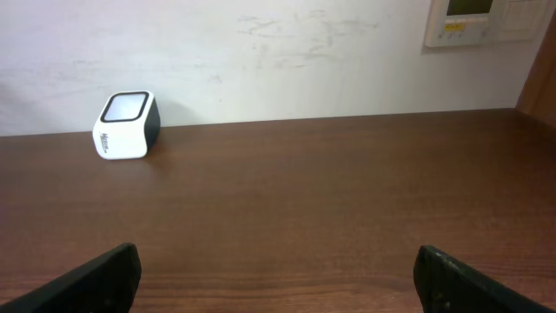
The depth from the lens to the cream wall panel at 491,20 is 55.3 centimeters.
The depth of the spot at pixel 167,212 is 37.7 centimeters.
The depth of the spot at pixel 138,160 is 50.6 centimeters.
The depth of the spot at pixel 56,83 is 57.5 centimeters.
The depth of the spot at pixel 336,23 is 54.5 centimeters.
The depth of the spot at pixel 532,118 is 59.2 centimeters.
